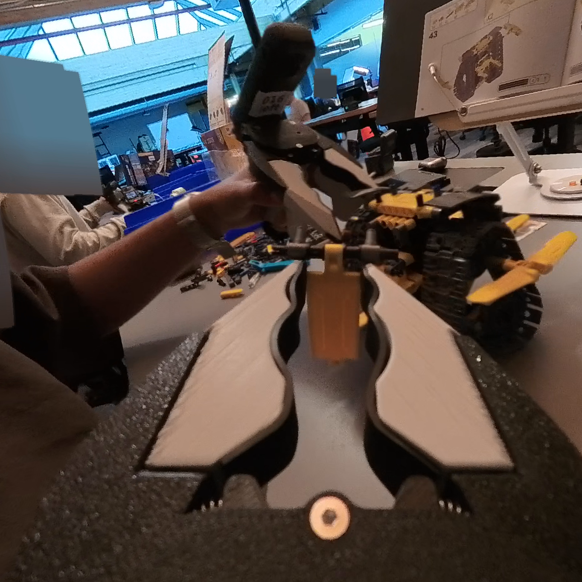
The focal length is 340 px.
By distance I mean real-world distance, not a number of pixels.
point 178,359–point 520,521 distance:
3 inches
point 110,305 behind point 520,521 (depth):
16 inches
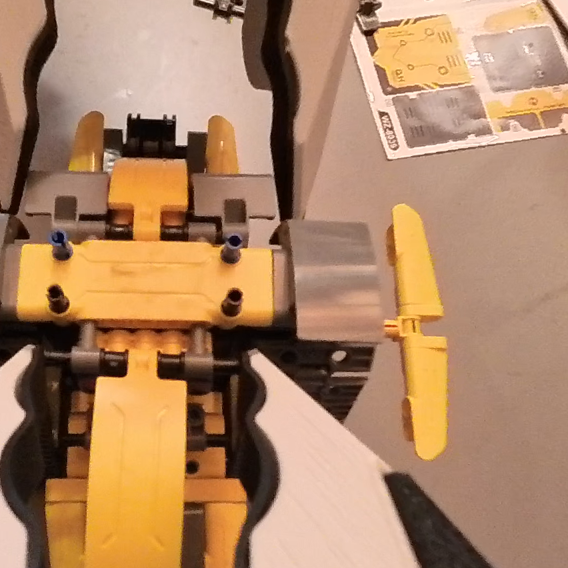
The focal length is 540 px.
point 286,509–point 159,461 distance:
2 inches
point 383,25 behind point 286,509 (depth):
12 inches
